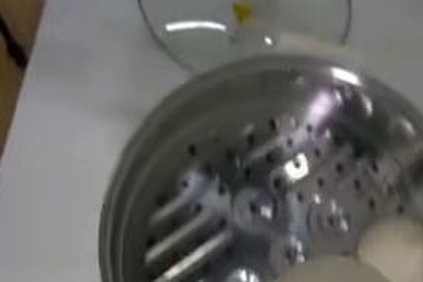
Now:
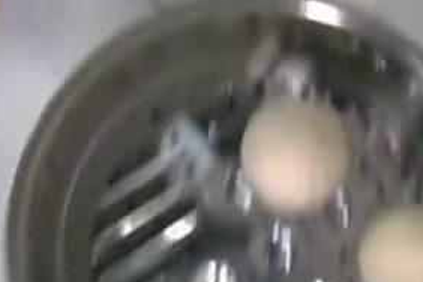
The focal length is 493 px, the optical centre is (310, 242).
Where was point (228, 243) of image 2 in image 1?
[254, 252]
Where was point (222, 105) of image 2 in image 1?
[244, 143]
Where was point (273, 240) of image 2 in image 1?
[290, 249]
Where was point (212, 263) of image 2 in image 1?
[242, 269]
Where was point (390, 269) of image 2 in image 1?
[384, 266]
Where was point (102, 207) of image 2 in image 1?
[152, 225]
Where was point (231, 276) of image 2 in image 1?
[257, 278]
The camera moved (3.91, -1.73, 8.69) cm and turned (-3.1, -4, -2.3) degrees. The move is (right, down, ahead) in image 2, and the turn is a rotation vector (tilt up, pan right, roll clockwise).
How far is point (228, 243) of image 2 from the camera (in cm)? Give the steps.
Same point in image 1: (254, 252)
Lens distortion: small
With the camera's turn undone = (254, 252) rotated by (3.1, 4, 2.3) degrees = (289, 224)
Disparity in x = 289 - 228 = 61 px
Pixels from centre = 289 - 310 = -21 px
Depth = (focal length × move right - pixels from centre × move ahead) / disparity = (493 × 3.91 - (-21) × 8.69) / 61 = (1927.63 - (-182.49)) / 61 = 2110.12 / 61 = 34.6 cm
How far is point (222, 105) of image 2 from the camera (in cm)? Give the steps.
Same point in image 1: (244, 143)
Lens distortion: small
With the camera's turn undone = (244, 143) rotated by (3.1, 4, 2.3) degrees = (283, 114)
Disparity in x = 283 - 222 = 61 px
Pixels from centre = 283 - 310 = -27 px
Depth = (focal length × move right - pixels from centre × move ahead) / disparity = (493 × 3.91 - (-27) × 8.69) / 61 = (1927.63 - (-234.63)) / 61 = 2162.26 / 61 = 35.4 cm
